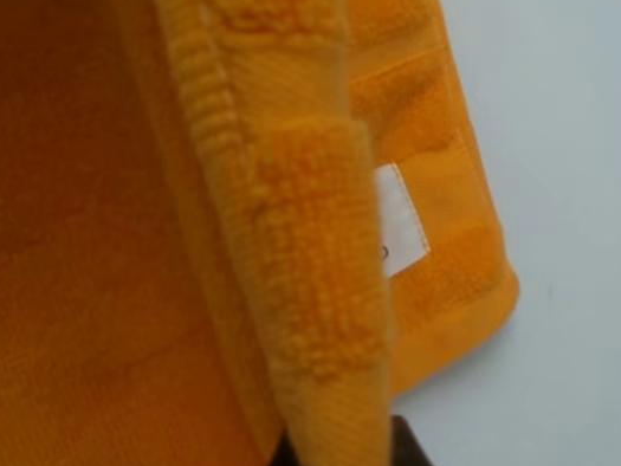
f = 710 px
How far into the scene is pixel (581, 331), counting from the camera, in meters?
0.270 meters
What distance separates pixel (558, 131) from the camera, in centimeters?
25.3 centimeters
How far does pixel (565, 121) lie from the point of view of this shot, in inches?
10.0 inches
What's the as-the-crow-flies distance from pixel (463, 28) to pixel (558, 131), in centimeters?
5.5 centimeters
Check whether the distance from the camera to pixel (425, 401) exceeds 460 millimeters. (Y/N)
N
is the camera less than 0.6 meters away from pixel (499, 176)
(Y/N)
Y
